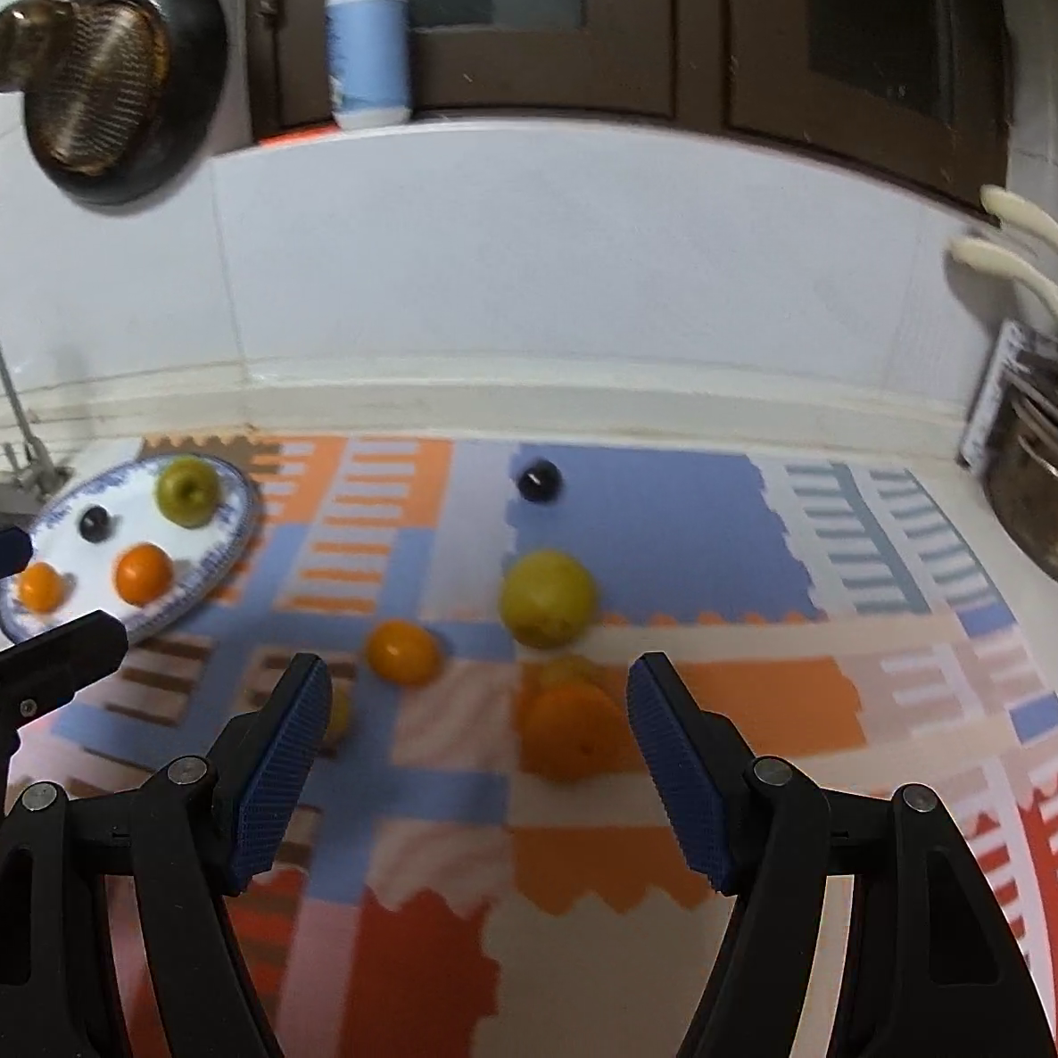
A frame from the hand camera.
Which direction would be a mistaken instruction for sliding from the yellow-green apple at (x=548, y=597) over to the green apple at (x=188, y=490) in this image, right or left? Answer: right
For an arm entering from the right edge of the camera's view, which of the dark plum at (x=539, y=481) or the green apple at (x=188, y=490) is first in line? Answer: the dark plum
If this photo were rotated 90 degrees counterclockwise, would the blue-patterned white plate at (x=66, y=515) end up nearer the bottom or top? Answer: bottom
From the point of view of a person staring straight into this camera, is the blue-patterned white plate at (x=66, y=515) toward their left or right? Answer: right
